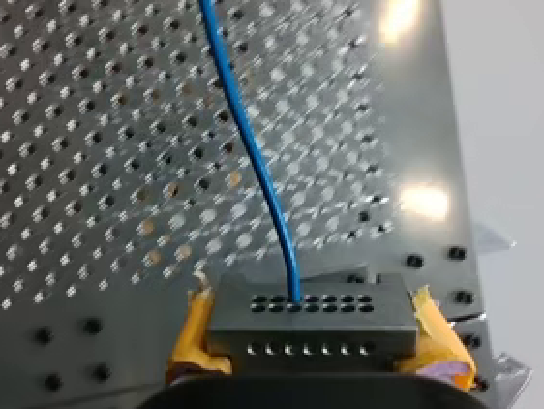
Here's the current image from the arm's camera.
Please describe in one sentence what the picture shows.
A blue cable runs down to a grey block with rows of holes, which is positioned between two yellowish gripper fingers above a perforated metal surface.
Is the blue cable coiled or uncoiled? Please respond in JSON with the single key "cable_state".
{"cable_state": "uncoiled"}
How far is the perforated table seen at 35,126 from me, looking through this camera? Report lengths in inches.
I'd estimate 14.7 inches.
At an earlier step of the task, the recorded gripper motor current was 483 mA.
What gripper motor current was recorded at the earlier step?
483 mA
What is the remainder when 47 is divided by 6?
The remainder is 5
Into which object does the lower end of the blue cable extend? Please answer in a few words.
The grey block with holes
